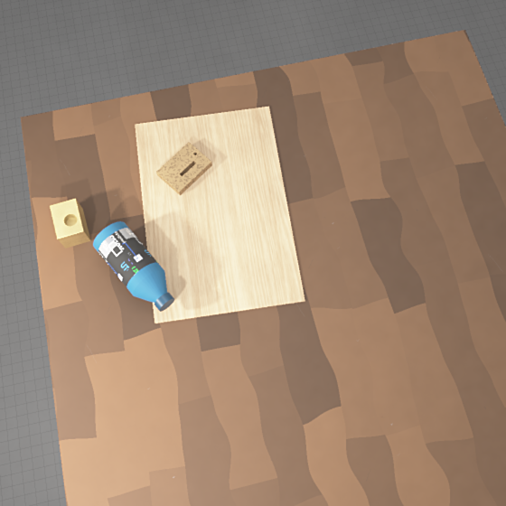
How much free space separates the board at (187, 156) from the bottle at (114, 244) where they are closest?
104mm.
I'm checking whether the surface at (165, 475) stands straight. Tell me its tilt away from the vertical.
90°.
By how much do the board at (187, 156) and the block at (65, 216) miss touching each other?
138mm.
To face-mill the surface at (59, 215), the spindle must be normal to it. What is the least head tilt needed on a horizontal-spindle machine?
89°.
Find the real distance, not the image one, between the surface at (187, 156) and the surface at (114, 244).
210mm.
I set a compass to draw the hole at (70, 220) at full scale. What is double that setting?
21mm.
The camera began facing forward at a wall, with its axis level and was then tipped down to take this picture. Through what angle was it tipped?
71°.
